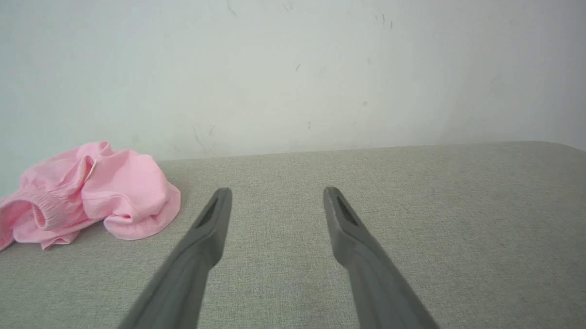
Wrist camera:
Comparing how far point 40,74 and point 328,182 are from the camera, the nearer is point 328,182.
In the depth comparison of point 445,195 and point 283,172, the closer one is point 445,195.
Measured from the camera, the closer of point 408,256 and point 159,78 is point 408,256.
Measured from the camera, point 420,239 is 26 cm away.
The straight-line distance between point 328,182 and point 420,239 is 13 cm.
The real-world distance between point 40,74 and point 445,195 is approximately 75 cm.
